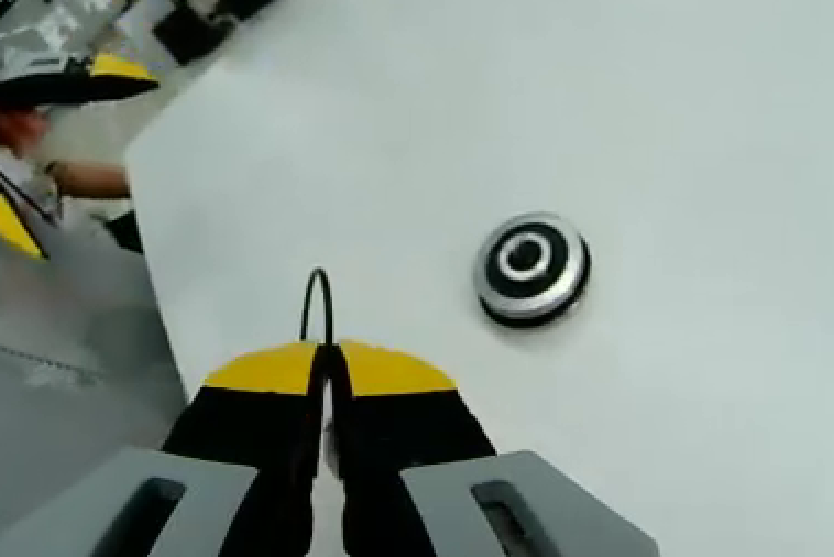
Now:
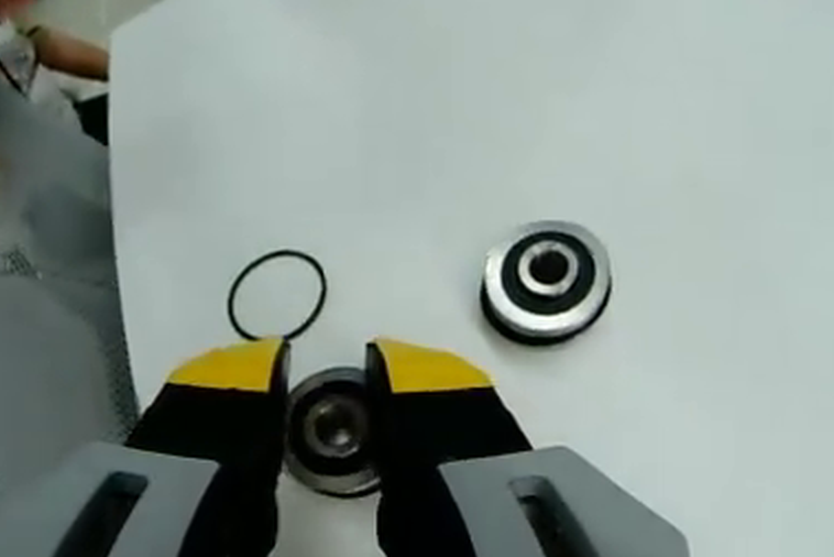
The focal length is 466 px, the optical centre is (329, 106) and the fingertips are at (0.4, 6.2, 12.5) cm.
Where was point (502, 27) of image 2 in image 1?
[463, 53]
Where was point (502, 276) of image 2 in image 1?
[486, 270]
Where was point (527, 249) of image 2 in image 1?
[504, 245]
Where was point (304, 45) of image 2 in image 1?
[299, 116]
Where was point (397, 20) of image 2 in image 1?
[373, 73]
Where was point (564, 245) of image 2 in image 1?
[536, 233]
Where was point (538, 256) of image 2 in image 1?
[513, 248]
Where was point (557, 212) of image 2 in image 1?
[529, 205]
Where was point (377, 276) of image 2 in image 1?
[386, 290]
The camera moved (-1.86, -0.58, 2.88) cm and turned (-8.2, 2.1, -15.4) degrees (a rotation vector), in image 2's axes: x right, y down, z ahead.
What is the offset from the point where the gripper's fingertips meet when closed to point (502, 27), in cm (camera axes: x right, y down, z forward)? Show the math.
Match in image 1: (463, 53)
Lens distortion: too large to triangulate
Depth by eye ≈ 27.1 cm
Right of the camera ≈ 10.7 cm
Down from the camera ≈ -4.9 cm
From the fingertips = (right, down, depth) − fingertips = (10.7, -4.9, 27.1) − (0.4, 6.2, 12.5) = (10.3, -11.1, 14.6) cm
Would closing now pinch that exact spot? no
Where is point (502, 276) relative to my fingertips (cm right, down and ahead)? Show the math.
Match in image 1: (486, 270)
Lens distortion: too large to triangulate
Depth by eye ≈ 13.4 cm
Right of the camera ≈ 5.5 cm
Down from the camera ≈ 5.4 cm
From the fingertips = (right, down, depth) − fingertips = (5.5, 5.4, 13.4) − (0.4, 6.2, 12.5) = (5.1, -0.8, 0.9) cm
Would closing now pinch that exact spot? no
